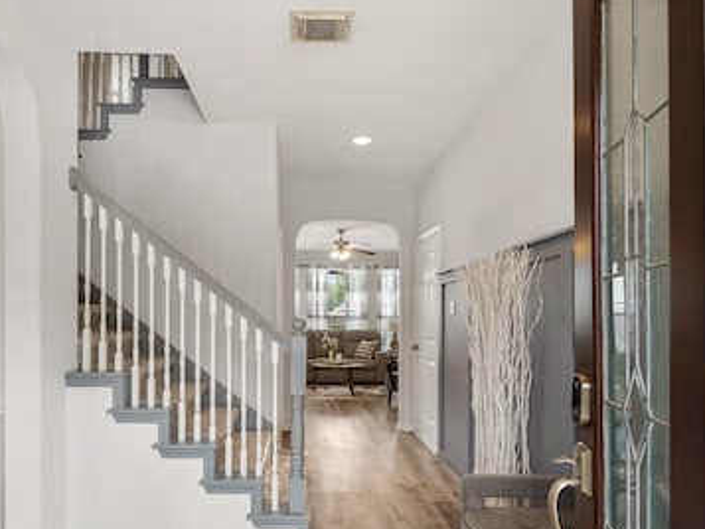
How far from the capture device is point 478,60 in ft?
11.7

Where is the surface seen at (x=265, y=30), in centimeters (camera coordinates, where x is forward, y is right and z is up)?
(311, -44, 114)

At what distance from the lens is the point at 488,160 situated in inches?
169

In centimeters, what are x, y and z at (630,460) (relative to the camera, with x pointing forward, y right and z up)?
(115, 50, -36)

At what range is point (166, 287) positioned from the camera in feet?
10.8

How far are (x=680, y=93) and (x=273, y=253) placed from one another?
409 cm

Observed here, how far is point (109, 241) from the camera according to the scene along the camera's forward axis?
430cm

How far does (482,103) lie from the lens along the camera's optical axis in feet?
14.1

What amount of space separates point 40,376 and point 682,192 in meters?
2.74

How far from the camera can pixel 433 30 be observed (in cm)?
318

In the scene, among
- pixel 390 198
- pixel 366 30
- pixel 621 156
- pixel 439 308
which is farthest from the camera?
pixel 390 198

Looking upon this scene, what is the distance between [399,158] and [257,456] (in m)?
3.33

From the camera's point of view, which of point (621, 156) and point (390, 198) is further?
point (390, 198)

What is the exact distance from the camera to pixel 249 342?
4766 millimetres

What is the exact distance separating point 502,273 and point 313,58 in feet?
5.07

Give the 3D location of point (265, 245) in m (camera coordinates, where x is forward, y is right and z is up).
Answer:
(4.87, -0.69, 0.14)

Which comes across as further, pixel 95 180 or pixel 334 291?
pixel 334 291

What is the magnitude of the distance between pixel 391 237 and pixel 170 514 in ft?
28.9

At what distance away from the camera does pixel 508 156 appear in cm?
391

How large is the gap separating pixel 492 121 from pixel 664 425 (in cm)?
343

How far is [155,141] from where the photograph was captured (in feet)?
15.6

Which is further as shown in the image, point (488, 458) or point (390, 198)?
point (390, 198)

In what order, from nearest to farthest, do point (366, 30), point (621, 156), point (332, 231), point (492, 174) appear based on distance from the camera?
point (621, 156), point (366, 30), point (492, 174), point (332, 231)
